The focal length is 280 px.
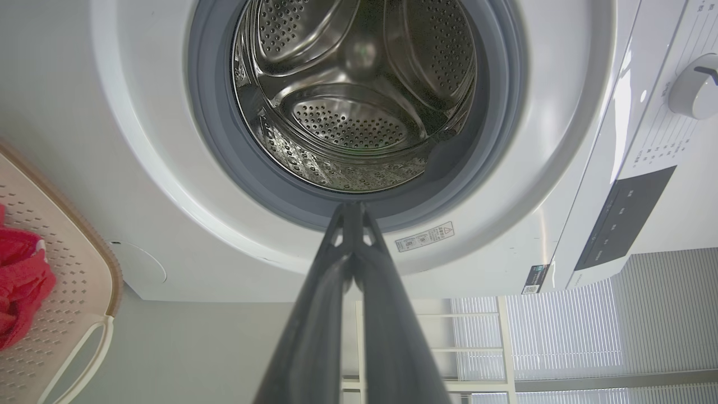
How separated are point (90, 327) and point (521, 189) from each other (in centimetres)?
55.4

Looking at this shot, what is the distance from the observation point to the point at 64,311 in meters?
0.34

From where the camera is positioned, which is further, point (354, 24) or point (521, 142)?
point (354, 24)

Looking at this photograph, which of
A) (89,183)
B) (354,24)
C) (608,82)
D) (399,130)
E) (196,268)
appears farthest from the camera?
(399,130)

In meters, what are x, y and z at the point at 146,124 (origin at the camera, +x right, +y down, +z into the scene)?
(-0.243, -0.080, 0.310)

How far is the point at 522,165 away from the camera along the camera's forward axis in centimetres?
30.8

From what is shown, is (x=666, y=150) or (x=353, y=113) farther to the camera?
(x=353, y=113)

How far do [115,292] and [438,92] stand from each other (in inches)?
27.82

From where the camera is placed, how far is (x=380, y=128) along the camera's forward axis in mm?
753

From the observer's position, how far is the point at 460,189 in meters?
0.33

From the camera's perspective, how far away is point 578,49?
24.0cm

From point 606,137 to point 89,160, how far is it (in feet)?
1.90

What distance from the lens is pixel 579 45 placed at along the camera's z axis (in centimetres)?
23.8

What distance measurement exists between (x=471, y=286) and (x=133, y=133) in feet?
1.56

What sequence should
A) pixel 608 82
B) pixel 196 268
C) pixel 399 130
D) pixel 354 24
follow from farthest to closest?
pixel 399 130
pixel 354 24
pixel 196 268
pixel 608 82

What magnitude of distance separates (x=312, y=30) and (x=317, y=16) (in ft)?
0.10

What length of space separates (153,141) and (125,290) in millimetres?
349

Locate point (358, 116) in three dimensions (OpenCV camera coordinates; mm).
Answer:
(0, -208, 735)

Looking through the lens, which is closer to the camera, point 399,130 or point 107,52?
point 107,52

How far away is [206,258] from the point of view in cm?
40.9

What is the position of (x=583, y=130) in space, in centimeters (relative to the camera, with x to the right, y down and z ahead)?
(22.5, -6.4, 27.0)

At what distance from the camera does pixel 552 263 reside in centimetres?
37.1

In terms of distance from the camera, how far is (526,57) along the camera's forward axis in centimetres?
24.9
